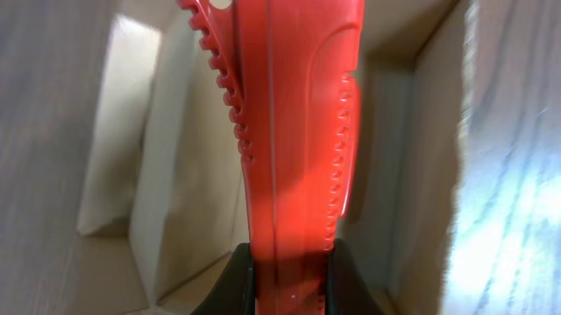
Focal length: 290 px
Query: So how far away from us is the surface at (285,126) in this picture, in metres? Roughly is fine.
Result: 0.06 metres
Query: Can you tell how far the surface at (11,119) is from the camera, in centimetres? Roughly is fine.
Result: 29 centimetres
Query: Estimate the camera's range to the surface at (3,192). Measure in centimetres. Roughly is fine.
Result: 28 centimetres
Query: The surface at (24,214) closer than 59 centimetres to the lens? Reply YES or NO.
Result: YES
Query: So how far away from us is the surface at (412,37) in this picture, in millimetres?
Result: 192 millimetres
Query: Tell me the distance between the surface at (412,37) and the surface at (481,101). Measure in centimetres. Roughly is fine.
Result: 8 centimetres
